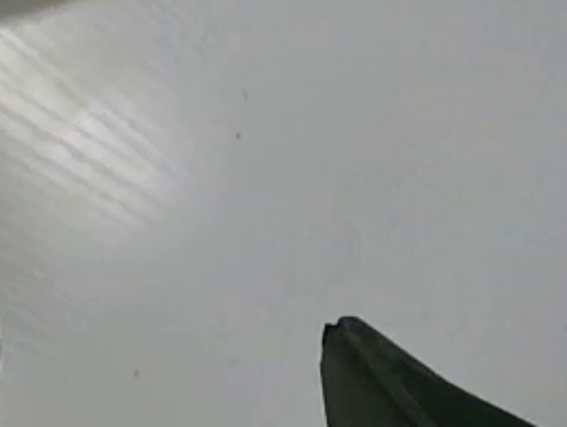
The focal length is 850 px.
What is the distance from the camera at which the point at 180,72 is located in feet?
0.948

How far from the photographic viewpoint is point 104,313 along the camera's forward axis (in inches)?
11.71

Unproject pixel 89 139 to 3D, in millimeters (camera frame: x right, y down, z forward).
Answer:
(-65, -24, 278)

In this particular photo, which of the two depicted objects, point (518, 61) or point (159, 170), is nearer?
point (159, 170)

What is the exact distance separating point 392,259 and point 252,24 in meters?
0.120

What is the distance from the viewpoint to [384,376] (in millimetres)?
114

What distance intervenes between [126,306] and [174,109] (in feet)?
0.237

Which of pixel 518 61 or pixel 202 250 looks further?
pixel 518 61

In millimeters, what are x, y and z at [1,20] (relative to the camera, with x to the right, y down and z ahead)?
(-56, -39, 164)

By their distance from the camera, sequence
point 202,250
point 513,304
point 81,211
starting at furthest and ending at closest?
point 513,304 → point 202,250 → point 81,211

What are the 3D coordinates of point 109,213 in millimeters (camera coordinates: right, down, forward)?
(-60, 0, 288)

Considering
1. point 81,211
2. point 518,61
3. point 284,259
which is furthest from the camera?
point 518,61

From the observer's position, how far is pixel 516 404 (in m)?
0.430

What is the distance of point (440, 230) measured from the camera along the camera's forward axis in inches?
14.69

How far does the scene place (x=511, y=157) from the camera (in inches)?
15.13

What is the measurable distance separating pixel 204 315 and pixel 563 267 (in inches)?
7.54

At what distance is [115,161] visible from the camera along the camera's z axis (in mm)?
285

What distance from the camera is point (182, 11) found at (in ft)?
0.931

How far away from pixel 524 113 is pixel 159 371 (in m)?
0.192

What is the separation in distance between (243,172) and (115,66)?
0.064m

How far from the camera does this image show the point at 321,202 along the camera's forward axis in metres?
0.335

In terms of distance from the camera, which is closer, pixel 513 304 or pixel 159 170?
pixel 159 170

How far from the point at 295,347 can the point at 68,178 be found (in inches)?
4.82
